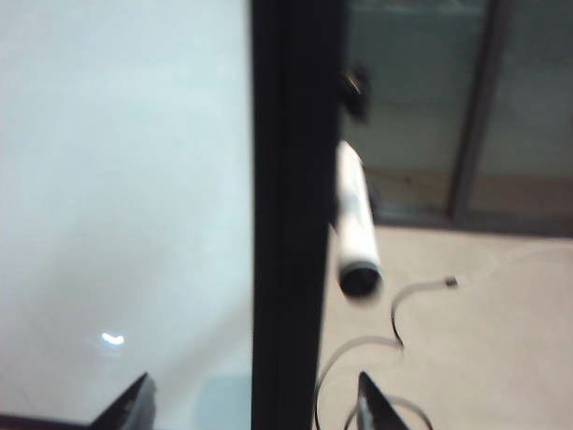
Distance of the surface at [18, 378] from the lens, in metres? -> 0.268 metres.
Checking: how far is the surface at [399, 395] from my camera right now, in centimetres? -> 112.7 centimetres.
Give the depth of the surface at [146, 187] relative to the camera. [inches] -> 7.8 inches.
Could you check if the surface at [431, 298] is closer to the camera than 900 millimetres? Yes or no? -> No.
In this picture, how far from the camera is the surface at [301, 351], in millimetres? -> 219 millimetres.
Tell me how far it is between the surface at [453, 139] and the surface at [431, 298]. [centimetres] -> 64.0 centimetres.
